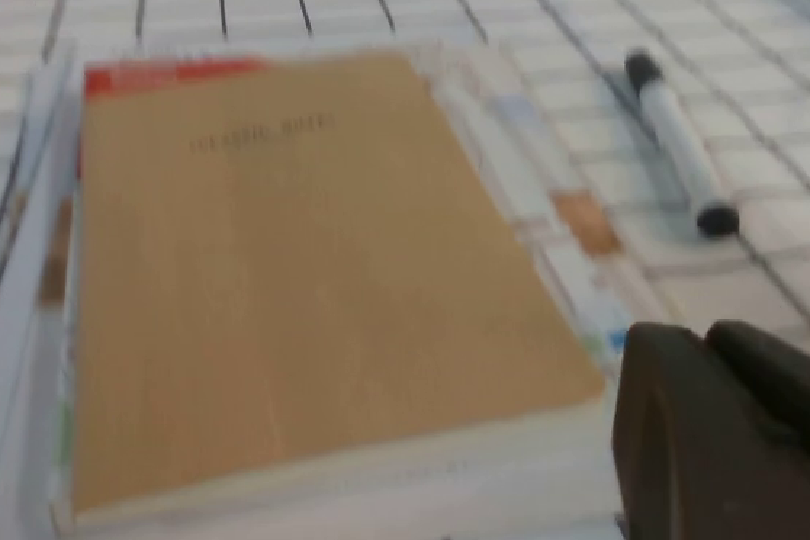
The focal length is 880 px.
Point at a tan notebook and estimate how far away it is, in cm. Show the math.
Location: (318, 308)
Edge pixels: (79, 315), (515, 242)
Size in pixels = √((515 - 79)² + (315 - 242)²) = 442 px
Physical size ≈ 13.4 cm
Depth = focal length × physical size / size in pixels = 880 × 13.4 / 442 = 26.7 cm
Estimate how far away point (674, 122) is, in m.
0.393
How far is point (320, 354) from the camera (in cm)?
24.2
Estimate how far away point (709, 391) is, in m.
0.091
